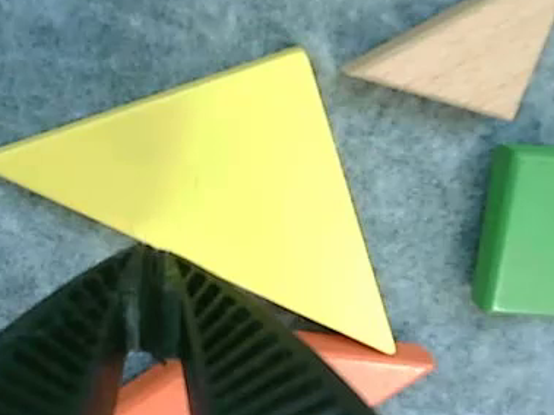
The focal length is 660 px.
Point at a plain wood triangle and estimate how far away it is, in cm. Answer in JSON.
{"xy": [467, 47], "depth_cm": 12.5}
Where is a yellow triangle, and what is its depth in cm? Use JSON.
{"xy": [218, 174], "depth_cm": 13.1}
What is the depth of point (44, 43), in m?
0.13
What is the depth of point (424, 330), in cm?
14.9
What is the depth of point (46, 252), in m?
0.14
